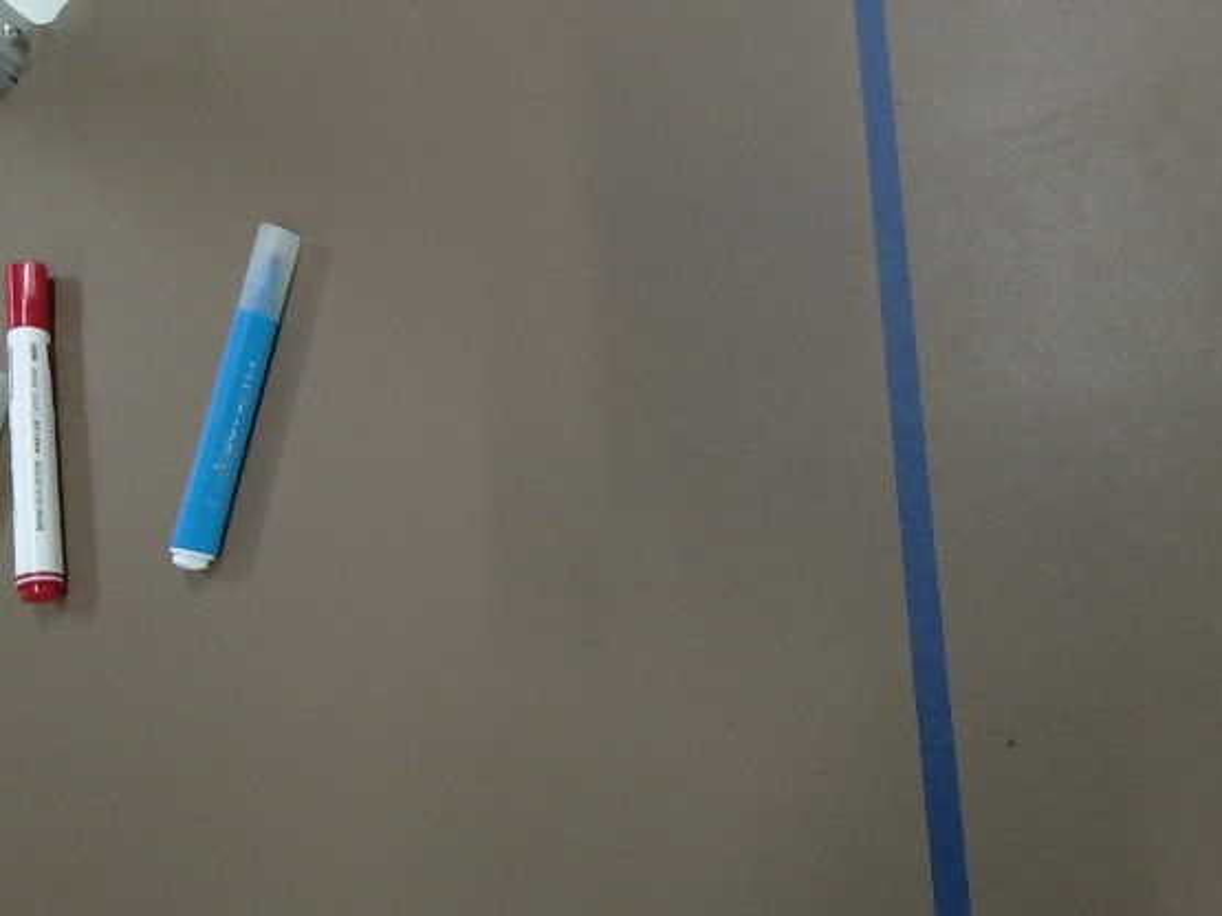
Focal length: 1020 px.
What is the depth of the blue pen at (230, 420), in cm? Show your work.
True size ~ 13.3 cm
Edge pixels: (189, 568), (284, 229)
Apparent size = sqrt((284 - 189)**2 + (568 - 229)**2) = 352 px
Depth = focal length * true size / apparent size = 1020 * 13.3 / 352 = 38.5 cm
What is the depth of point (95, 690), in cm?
37.8
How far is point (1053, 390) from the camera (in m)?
0.314
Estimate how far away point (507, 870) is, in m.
0.324
